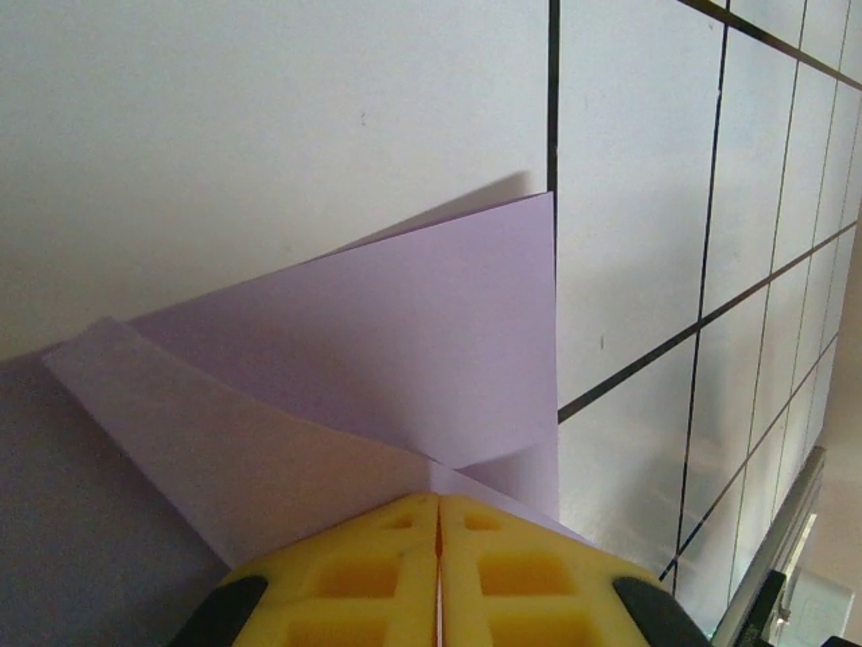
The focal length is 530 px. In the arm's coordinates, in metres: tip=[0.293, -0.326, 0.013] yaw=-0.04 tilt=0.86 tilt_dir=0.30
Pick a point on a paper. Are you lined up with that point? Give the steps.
Paper: at (408, 340)
Spot straight below the gripper: (420, 512)
Error right in the image ≈ -0.003 m
Error up in the image ≈ 0.033 m
Image right, in the arm's axes = (cos(yaw), sin(yaw)) = (cos(-0.04), sin(-0.04)) = (0.999, -0.040)
Image up, in the arm's axes = (-sin(yaw), cos(yaw)) = (0.040, 0.999)
Move = error right × image right + error up × image up = -0.003 × (0.999, -0.040) + 0.033 × (0.040, 0.999) = (-0.002, 0.033) m
New position = tip + move = (0.293, -0.326) + (-0.002, 0.033) = (0.291, -0.293) m
Length of the move = √((-0.002)² + 0.033²) = 0.033 m
Lined up (within 0.02 m)? 0.033 ≥ 0.02, so no
